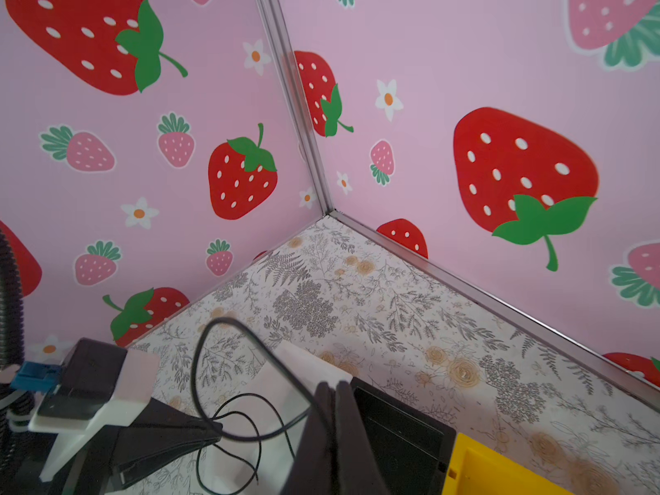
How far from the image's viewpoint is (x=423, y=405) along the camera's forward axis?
1.221ft

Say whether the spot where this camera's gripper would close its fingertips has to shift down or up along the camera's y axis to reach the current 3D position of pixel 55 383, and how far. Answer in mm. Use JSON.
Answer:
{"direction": "down", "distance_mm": 18}

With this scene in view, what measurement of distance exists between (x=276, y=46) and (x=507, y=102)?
484 millimetres

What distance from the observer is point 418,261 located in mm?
578

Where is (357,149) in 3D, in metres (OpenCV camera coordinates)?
(0.058, -0.199, 0.591)

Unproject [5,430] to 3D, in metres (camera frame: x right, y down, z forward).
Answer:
(-0.204, 0.108, 0.180)

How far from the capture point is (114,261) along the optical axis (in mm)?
582

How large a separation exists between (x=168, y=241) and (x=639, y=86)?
75.1cm

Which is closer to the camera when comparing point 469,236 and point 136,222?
point 469,236

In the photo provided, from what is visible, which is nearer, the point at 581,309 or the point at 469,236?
the point at 581,309

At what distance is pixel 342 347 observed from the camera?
1.532 feet

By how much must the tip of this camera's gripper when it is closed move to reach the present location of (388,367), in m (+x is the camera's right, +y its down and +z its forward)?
(0.088, 0.121, 0.327)

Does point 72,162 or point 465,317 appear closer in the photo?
point 465,317

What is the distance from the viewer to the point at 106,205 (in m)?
0.54

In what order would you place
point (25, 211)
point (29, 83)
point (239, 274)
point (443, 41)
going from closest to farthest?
point (443, 41) → point (29, 83) → point (25, 211) → point (239, 274)

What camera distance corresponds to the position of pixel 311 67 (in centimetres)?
57.4

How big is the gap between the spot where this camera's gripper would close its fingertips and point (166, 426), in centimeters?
20.0

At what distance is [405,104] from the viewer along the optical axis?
433 mm

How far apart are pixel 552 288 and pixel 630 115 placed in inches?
8.76

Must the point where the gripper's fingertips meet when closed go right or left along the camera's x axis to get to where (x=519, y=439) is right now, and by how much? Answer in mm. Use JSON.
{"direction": "right", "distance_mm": 219}

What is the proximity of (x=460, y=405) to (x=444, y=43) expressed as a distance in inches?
17.00

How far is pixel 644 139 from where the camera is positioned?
0.24 metres

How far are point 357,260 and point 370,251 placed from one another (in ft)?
0.12

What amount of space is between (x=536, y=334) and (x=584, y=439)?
12.6 cm

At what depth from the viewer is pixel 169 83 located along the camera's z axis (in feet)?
1.71

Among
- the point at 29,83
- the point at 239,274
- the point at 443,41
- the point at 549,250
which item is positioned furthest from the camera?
the point at 239,274

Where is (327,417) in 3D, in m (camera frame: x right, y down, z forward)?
(-0.001, 0.043, 0.077)
